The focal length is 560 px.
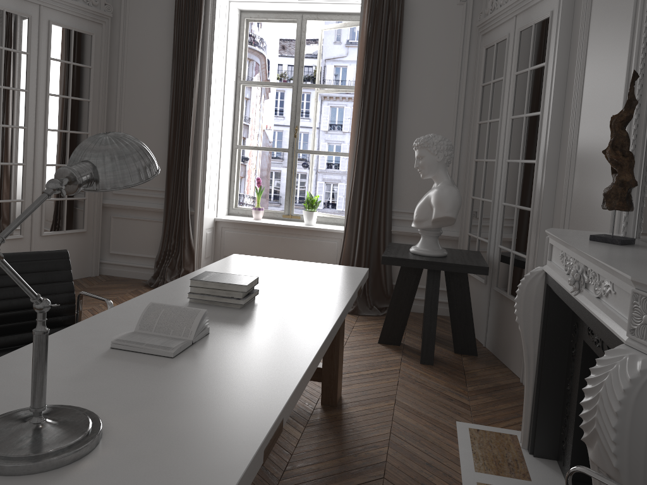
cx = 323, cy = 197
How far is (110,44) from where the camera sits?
5.91 meters

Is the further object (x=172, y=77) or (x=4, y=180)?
(x=172, y=77)

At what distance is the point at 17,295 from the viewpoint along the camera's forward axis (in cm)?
234

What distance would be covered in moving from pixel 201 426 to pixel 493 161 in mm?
3733

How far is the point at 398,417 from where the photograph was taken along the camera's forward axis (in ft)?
10.3

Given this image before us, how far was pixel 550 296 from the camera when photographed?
275cm

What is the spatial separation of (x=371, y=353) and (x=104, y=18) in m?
4.27

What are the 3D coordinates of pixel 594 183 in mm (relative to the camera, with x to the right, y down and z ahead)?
(1565, -79, 3228)

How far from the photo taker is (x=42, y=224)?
209 inches

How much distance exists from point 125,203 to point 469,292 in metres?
3.68

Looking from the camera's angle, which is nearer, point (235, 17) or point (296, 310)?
point (296, 310)

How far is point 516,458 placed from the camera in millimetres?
2773

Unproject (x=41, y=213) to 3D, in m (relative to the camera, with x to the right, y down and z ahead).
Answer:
(-2.68, 0.15, 5.31)

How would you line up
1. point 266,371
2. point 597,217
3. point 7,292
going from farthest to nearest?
point 597,217
point 7,292
point 266,371

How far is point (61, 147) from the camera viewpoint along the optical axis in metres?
5.45

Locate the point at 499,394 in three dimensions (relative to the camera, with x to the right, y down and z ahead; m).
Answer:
(1.12, 1.26, 3.57)

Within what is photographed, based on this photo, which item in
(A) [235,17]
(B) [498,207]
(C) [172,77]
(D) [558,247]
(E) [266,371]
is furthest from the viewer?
(A) [235,17]

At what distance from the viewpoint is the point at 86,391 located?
4.92 feet

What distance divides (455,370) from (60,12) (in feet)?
15.5

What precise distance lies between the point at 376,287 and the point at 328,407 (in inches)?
87.4

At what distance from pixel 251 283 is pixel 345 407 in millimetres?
1200

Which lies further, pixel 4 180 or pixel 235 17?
pixel 235 17

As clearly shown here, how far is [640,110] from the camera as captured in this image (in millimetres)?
2697
